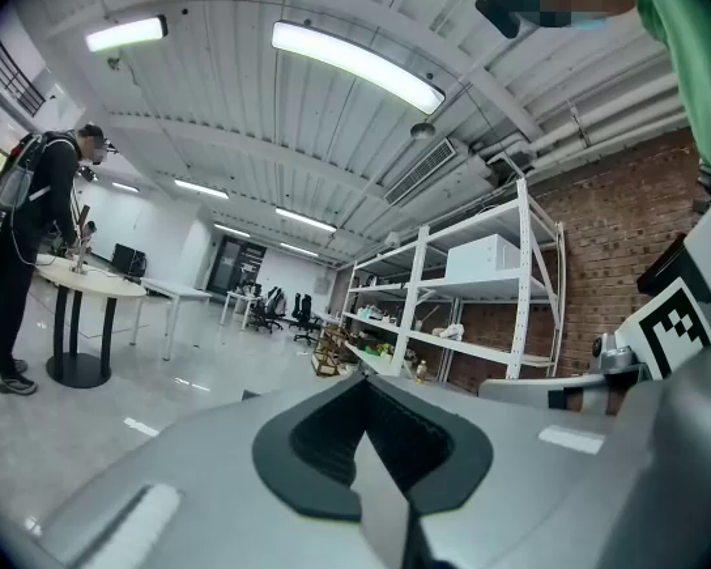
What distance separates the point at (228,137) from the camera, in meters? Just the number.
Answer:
2.008
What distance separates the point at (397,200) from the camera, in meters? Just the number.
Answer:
2.448
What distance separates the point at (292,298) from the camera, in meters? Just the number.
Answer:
6.353
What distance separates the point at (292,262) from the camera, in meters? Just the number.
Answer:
6.185
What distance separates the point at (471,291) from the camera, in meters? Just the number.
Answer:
1.392
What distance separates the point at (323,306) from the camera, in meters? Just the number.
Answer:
6.675
